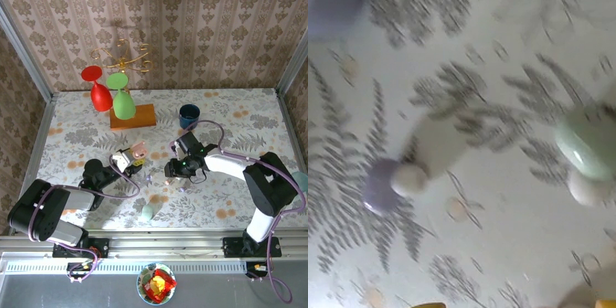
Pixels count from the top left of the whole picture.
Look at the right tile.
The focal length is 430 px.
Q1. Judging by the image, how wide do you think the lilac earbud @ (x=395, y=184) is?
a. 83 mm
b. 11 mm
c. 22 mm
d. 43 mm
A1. c

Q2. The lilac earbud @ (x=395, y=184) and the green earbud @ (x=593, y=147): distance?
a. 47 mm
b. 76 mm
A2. b

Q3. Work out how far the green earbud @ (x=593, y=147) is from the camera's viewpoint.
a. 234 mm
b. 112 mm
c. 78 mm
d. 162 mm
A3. b

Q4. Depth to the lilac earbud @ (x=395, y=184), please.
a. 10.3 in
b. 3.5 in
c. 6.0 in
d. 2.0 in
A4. c

